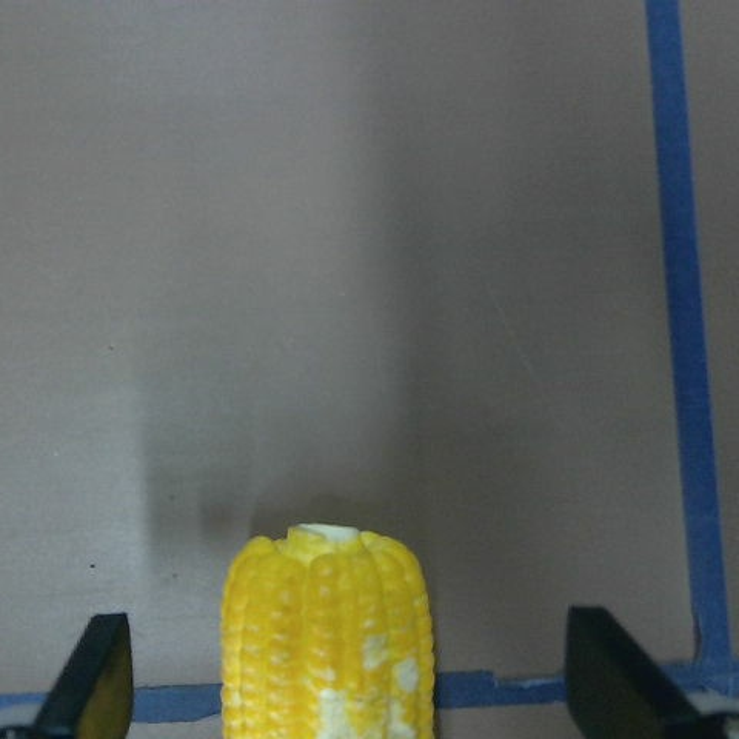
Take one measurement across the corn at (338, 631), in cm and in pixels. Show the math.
Real span ≈ 4.8 cm
Opposite edges: (222, 631), (430, 631)
Span in pixels = 430 - 222 = 208 px
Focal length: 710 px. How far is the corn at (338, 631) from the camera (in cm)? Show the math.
Depth = focal length × real span / span in pixels = 710 × 4.8 / 208 = 16.4 cm
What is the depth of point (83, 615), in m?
0.202
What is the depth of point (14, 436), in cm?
20.4
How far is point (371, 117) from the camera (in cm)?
20.6
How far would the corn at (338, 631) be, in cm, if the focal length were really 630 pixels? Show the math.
Depth = focal length × real span / span in pixels = 630 × 4.8 / 208 = 14.5 cm
